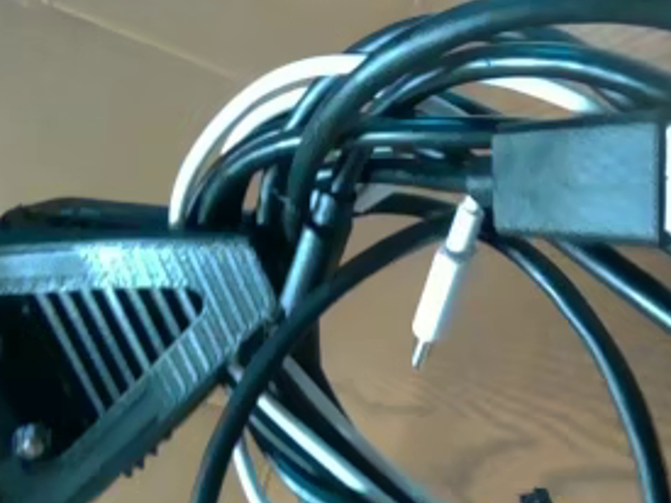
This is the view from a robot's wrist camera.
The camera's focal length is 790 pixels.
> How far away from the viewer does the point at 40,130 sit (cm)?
Somewhere near 92.9cm.
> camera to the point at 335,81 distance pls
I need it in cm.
Maybe 13.7cm.
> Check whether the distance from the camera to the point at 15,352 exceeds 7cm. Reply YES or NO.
YES.
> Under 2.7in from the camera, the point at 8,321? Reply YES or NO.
NO.
